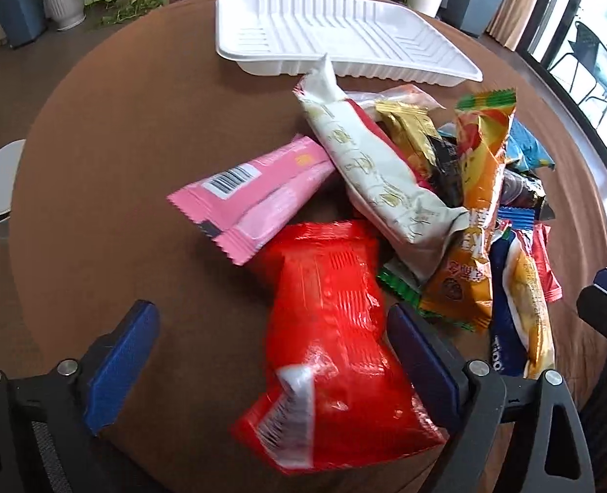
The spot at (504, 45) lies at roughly 179 cm from the camera.
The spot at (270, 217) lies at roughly 18 cm from the camera.
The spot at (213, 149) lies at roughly 25 cm from the camera.
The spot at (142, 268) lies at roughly 20 cm from the camera.
